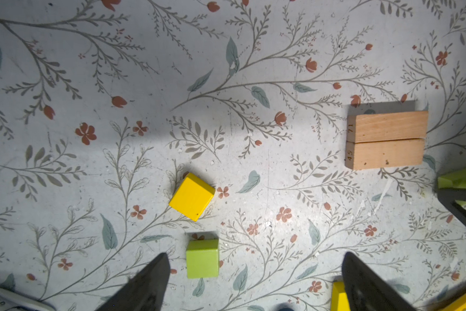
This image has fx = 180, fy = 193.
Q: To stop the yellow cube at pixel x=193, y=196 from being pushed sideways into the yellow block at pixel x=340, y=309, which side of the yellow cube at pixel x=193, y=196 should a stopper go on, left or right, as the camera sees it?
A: right
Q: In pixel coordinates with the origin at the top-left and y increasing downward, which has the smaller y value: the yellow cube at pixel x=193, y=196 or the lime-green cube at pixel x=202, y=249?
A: the yellow cube
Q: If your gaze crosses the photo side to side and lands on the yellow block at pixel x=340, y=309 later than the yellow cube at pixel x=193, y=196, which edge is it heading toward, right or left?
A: right
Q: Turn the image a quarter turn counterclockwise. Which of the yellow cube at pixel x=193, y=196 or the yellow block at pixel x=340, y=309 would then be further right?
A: the yellow block
